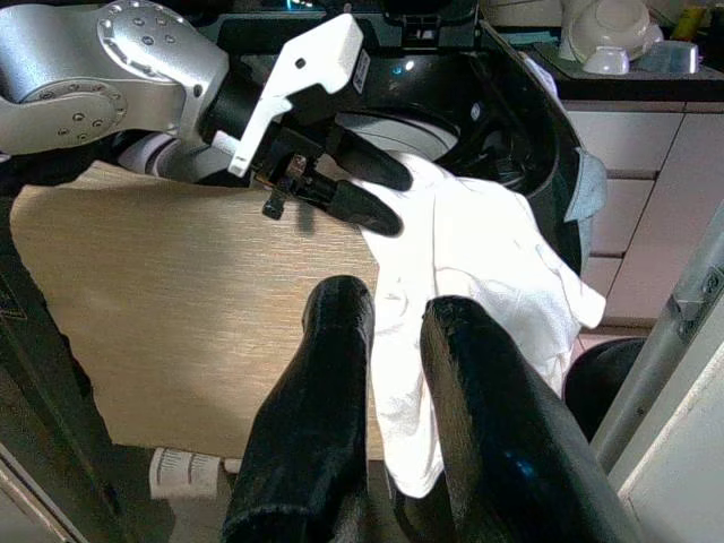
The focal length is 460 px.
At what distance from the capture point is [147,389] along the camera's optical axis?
0.418 metres

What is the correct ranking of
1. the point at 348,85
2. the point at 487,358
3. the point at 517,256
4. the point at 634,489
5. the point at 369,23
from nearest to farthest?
the point at 487,358, the point at 348,85, the point at 517,256, the point at 634,489, the point at 369,23

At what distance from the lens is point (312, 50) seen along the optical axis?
0.227 metres

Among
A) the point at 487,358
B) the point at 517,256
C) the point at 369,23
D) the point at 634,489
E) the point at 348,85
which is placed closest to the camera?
the point at 487,358

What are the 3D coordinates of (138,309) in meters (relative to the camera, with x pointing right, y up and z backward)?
(-0.179, -0.036, -0.367)

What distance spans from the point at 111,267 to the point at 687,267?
0.455m

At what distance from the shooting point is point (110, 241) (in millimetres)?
340

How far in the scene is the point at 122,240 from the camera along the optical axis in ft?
1.109

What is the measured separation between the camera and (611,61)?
110.2 cm

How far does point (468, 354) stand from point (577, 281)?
0.979ft

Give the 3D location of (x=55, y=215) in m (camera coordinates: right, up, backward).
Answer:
(-0.224, 0.036, -0.333)

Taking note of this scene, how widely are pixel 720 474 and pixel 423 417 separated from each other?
0.245 metres

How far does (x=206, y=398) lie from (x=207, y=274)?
0.138 m

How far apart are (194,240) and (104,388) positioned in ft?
0.668

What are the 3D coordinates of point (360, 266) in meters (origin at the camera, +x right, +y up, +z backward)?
(-0.001, -0.001, -0.321)

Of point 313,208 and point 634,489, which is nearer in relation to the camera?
point 313,208

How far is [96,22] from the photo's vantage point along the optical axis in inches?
9.02

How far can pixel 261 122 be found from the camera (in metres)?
0.240

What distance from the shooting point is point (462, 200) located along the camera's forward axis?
0.326 meters

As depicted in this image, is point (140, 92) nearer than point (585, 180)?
Yes

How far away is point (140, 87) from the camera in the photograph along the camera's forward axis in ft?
0.759

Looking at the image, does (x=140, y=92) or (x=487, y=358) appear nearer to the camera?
(x=487, y=358)

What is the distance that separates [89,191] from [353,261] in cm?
19.2
